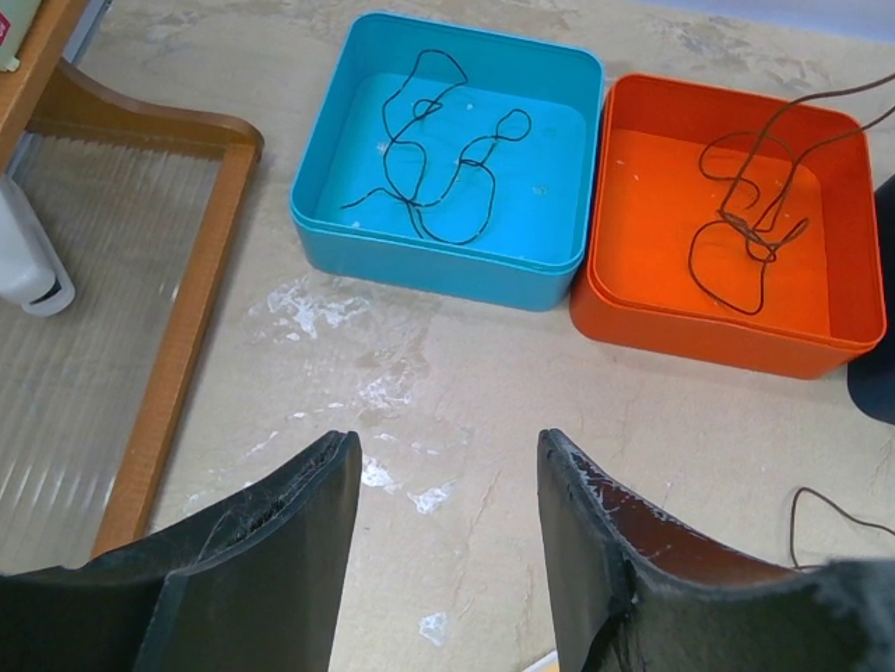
Which way to the blue bin at (529, 76) from the tool tip, left or right?
A. right
B. left
A
Which way to the orange bin at (641, 307) from the tool tip, left or right?
A. left
B. right
B
Is the gripper going to be short of the orange bin at (641, 307) even after moving 70 mm in the direction it points?
A. Yes
B. No
A
How far in front of the tool tip does the blue bin at (529, 76) sit along the gripper's pointing direction, ignoring sideways offset?
A. 374 mm
B. 949 mm
C. 235 mm
D. 596 mm
A
